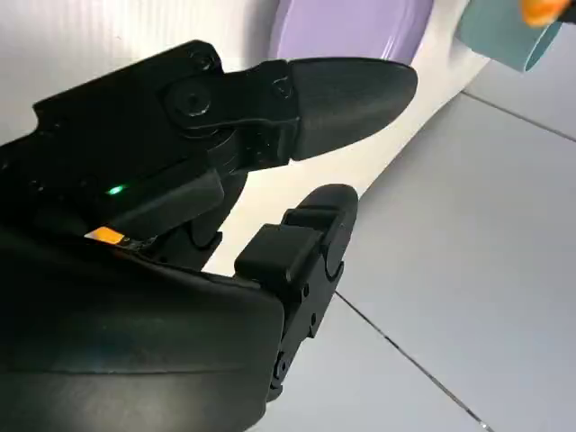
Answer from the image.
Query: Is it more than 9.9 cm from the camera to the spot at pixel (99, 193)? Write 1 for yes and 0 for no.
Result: 0
